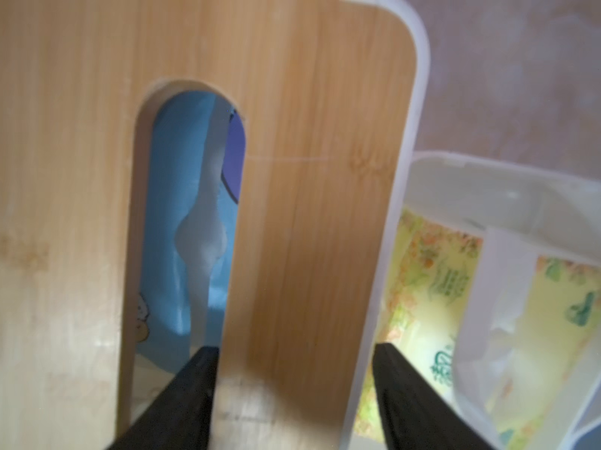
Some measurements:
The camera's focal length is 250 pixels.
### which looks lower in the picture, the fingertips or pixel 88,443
pixel 88,443

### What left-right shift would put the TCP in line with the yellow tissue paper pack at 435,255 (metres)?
right by 0.065 m

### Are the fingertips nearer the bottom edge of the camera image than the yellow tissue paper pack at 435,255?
yes

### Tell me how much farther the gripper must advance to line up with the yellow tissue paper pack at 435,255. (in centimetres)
3.6 cm

